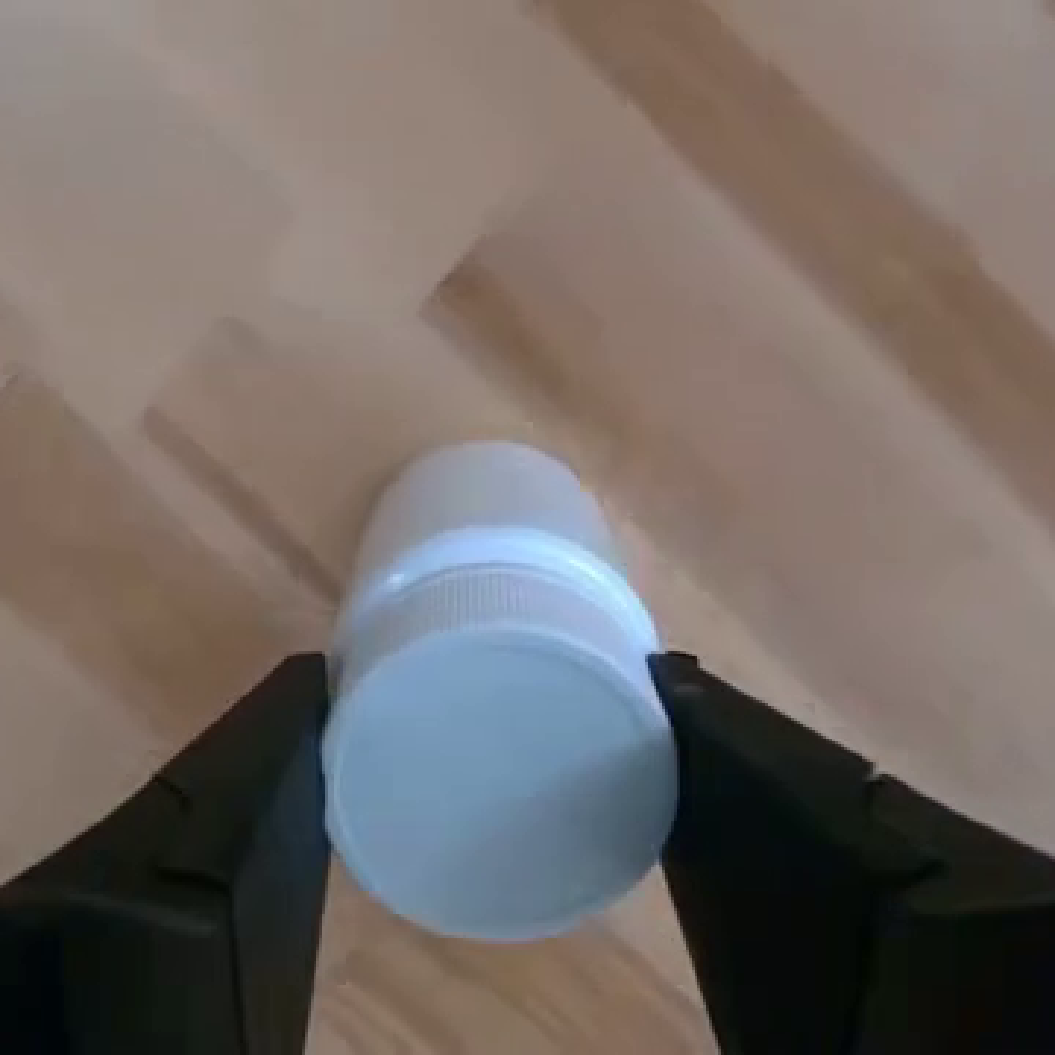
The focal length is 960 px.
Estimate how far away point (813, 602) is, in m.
0.155
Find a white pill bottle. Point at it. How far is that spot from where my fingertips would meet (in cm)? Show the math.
Where the fingertips would meet: at (501, 692), depth ≈ 10.9 cm
White pill bottle: at (487, 731), depth ≈ 9.0 cm
Forward = object depth - fingertip depth = 9.0 - 10.9 = -1.9 cm
Right of the fingertips ≈ -0.3 cm
Down from the fingertips ≈ 0.0 cm
Straight-line distance = √(forward² + right² + down²) = √((-1.9)² + (-0.3)² + 0.0²) = 1.9 cm
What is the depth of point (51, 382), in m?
0.162
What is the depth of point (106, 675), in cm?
17.7
